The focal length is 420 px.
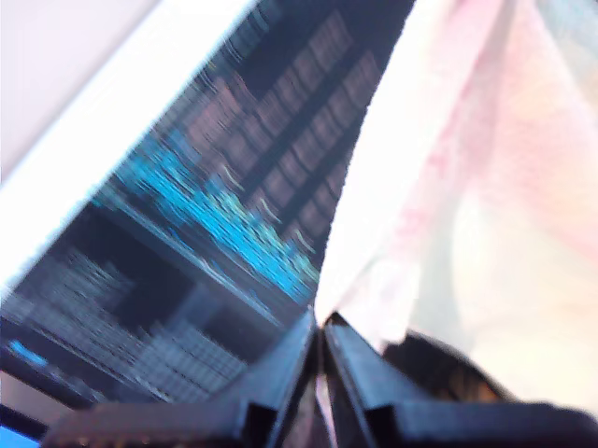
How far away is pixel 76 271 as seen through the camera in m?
0.269

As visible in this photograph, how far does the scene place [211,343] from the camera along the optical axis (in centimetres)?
30.9

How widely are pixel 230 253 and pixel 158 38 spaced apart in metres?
0.145

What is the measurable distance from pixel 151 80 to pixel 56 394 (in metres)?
0.211

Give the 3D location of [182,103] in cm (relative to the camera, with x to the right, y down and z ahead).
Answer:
(-7.9, -8.1, 27.2)

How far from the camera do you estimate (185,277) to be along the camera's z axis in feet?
0.967

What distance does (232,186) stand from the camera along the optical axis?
0.295 m

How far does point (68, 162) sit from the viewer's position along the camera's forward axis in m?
0.253

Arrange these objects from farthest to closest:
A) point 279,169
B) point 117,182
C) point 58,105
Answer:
1. point 279,169
2. point 117,182
3. point 58,105

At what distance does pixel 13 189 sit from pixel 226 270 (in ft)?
0.447

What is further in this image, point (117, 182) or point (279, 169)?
point (279, 169)

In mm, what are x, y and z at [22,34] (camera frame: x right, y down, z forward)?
(-142, -98, 211)

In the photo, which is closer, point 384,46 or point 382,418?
point 382,418

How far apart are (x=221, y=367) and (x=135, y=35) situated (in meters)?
0.229

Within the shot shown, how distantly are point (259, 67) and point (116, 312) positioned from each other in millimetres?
190

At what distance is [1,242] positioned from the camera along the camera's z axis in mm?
246

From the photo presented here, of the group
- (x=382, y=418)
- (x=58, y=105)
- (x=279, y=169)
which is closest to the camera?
(x=382, y=418)

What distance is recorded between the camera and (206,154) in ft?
0.934

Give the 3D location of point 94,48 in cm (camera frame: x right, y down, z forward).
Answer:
(-11.7, -10.1, 23.6)

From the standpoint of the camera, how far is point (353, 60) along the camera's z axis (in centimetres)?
30.9

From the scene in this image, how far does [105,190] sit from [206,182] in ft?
0.204

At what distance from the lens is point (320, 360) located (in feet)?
0.396

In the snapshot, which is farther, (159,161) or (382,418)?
(159,161)
